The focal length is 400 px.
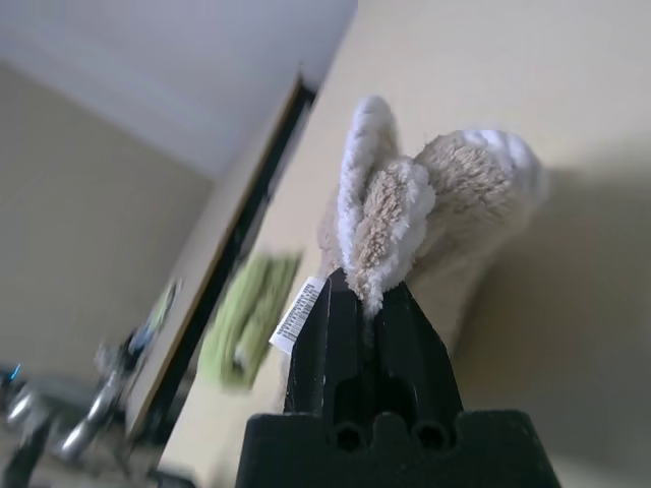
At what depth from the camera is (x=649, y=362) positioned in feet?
0.44

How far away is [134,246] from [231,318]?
176.6 centimetres

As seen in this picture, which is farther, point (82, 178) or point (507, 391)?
point (82, 178)

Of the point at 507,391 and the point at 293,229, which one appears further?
the point at 293,229

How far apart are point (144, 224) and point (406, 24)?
71.87 inches

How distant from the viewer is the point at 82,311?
190.7 cm

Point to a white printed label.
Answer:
(298,316)

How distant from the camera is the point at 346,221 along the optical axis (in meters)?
0.12

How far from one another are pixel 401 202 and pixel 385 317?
0.03m

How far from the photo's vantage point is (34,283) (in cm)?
182.8

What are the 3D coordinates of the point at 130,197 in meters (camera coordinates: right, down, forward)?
(-0.971, -0.245, 2.022)

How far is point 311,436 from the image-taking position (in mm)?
63

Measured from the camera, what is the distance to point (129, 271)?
2.00 metres

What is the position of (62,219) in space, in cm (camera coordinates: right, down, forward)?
(-123.6, -12.7, 188.6)

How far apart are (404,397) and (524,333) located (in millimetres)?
127

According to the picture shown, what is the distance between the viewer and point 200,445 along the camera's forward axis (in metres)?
0.48

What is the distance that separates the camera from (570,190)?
0.19 m

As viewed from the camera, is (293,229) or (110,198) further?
(110,198)
